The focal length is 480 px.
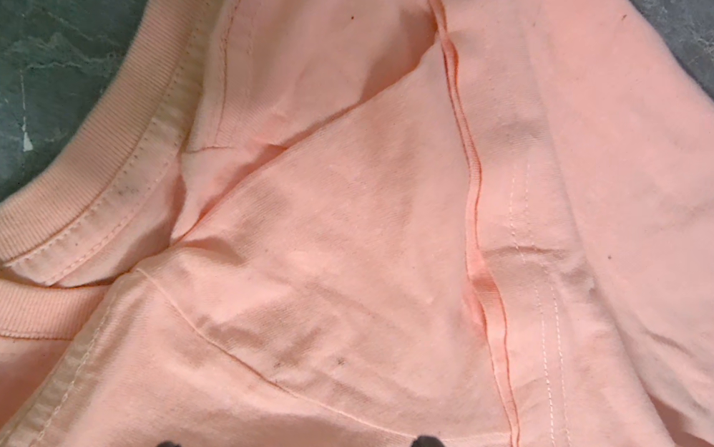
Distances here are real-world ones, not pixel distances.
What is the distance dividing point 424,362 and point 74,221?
13.0 cm

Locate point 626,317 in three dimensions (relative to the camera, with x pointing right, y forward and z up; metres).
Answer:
(0.123, 0.244, -0.040)

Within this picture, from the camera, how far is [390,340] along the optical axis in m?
0.178

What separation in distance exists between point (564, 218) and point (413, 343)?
0.251ft

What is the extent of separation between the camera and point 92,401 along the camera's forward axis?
0.137 metres

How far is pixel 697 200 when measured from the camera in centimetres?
24.2

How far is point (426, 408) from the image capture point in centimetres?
19.3

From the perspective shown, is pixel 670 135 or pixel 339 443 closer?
pixel 339 443

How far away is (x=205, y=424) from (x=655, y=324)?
21.9 cm

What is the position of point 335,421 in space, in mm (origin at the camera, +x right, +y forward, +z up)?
(-9, 177, -67)

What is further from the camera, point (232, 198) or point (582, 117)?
point (582, 117)

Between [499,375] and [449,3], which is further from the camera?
[499,375]

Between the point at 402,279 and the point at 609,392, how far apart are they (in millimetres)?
121

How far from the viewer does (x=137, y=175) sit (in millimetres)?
134

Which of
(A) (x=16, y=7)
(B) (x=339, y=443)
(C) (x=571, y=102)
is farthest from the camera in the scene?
(C) (x=571, y=102)

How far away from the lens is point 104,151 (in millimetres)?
129

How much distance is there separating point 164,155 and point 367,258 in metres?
0.074

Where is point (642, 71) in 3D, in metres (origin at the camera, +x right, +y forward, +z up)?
(0.113, 0.208, 0.058)

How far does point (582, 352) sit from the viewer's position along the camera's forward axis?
0.219m

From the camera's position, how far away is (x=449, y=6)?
16.4cm

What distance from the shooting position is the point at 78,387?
13.3 centimetres

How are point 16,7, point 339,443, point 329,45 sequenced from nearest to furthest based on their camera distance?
point 16,7 → point 329,45 → point 339,443

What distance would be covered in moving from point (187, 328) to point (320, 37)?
96 millimetres
